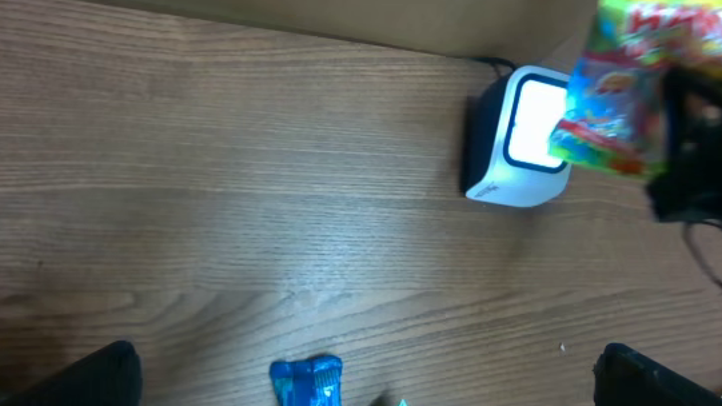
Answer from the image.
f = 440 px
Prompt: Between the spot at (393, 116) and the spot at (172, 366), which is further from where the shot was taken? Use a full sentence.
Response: Of the spot at (172, 366) and the spot at (393, 116), the camera is farther from the spot at (393, 116).

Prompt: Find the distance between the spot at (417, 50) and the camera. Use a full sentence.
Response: The distance between the lens and the spot at (417, 50) is 47.8 cm.

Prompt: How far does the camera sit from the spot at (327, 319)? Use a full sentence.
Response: From the lens, the spot at (327, 319) is about 39.8 cm away.

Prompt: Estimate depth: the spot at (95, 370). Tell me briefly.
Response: The spot at (95, 370) sits 7.9 cm from the camera.

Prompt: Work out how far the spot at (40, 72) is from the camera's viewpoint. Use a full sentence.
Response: From where the picture was taken, the spot at (40, 72) is about 37.0 cm away.

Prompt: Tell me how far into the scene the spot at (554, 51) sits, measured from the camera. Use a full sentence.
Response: Looking through the camera, the spot at (554, 51) is about 48.5 cm away.

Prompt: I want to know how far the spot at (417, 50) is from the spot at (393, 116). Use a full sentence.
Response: Measured point to point, the spot at (417, 50) and the spot at (393, 116) are 8.6 cm apart.

